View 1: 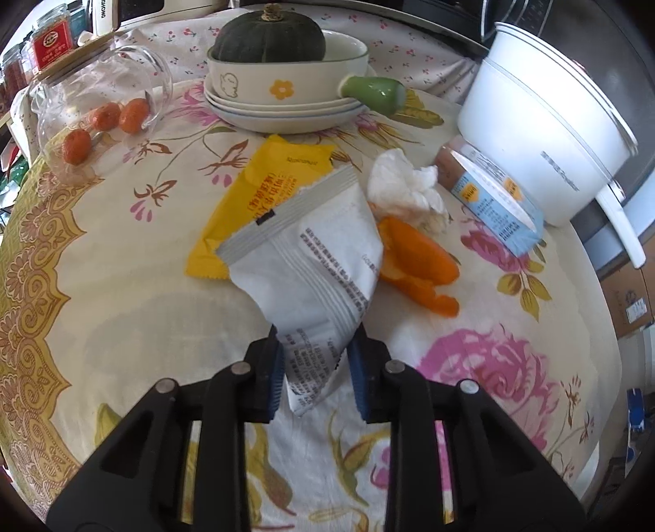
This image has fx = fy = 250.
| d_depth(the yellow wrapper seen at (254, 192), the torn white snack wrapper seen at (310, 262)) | 5.9 centimeters. |
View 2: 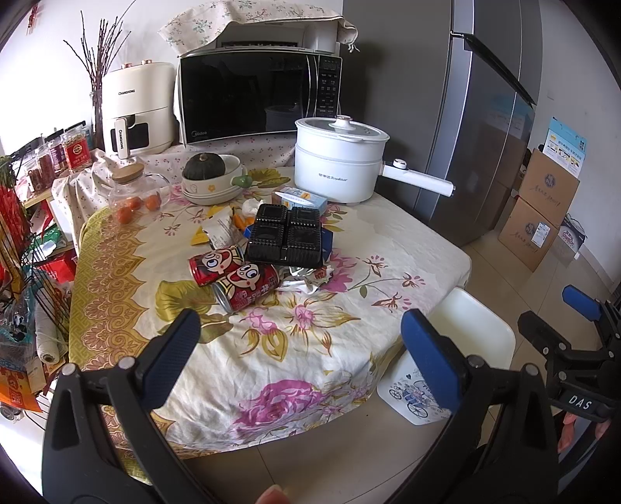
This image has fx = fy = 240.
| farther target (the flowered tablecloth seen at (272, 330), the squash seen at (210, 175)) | The squash. |
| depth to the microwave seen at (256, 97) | 53.2 centimeters. |
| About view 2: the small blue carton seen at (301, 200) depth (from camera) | 49.9 centimeters. |
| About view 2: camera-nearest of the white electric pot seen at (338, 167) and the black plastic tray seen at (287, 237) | The black plastic tray. |
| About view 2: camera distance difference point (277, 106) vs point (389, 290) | 20.8 centimeters. |
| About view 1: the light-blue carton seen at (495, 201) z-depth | 16.5 centimeters. |
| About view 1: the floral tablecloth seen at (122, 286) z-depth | 12.2 centimeters. |
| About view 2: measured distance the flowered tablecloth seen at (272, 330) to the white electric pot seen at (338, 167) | 35.9 centimeters. |
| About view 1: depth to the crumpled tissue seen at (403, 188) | 14.0 centimeters. |
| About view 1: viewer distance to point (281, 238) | 9.5 centimeters. |
